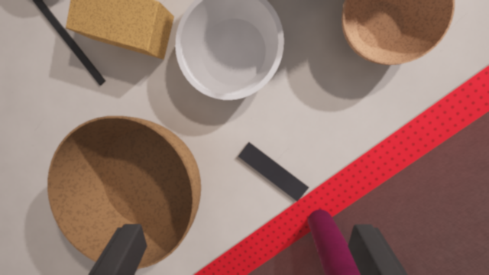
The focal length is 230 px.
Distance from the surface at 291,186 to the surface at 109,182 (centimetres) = 20.8
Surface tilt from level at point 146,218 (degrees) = 0
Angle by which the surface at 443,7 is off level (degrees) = 72
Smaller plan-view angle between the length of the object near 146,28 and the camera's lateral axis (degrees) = 16
